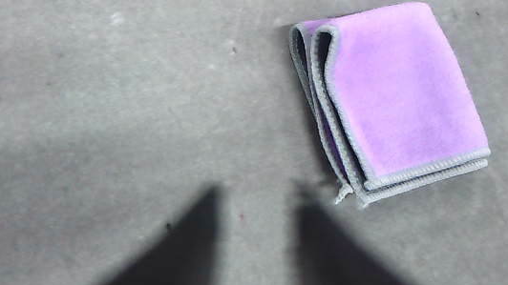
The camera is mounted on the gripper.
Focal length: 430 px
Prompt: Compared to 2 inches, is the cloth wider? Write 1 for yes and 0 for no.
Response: 1

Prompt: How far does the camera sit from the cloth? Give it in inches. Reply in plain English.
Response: Along the camera's viewing axis, the cloth is 11.6 inches out.

